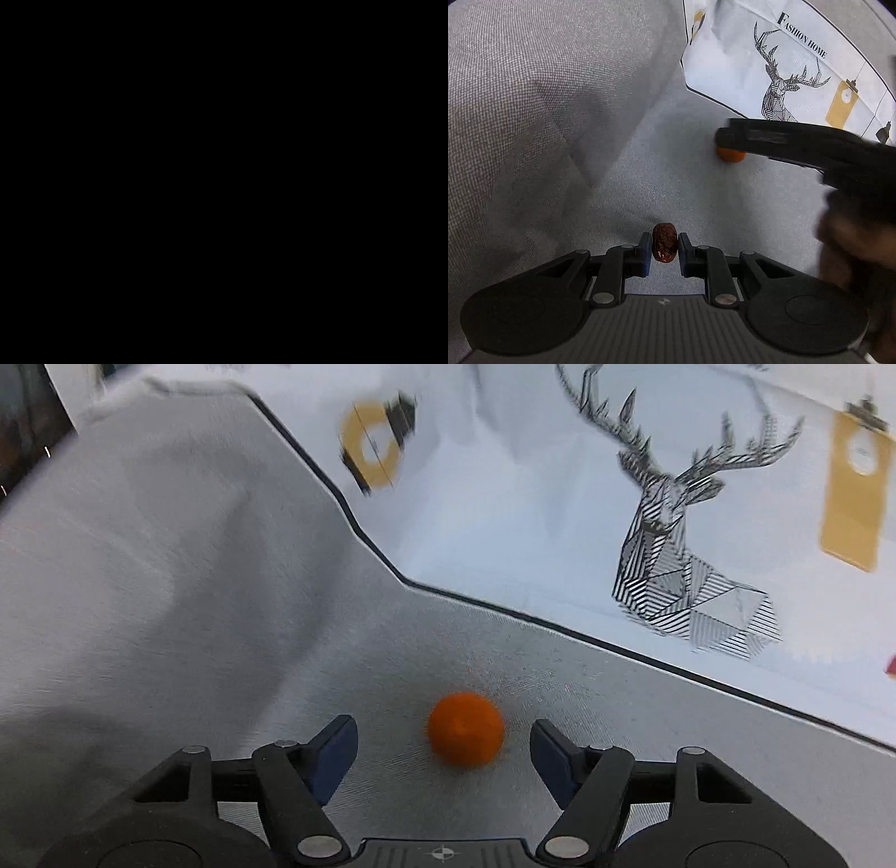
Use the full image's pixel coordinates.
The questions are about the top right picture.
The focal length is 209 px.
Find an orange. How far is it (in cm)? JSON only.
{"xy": [730, 155], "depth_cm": 23.6}
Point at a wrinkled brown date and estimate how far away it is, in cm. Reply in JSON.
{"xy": [664, 242], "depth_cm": 14.3}
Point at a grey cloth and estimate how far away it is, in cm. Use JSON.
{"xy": [700, 201], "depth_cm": 22.1}
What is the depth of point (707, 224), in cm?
21.4
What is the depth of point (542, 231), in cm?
11.7
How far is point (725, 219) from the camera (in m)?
0.22
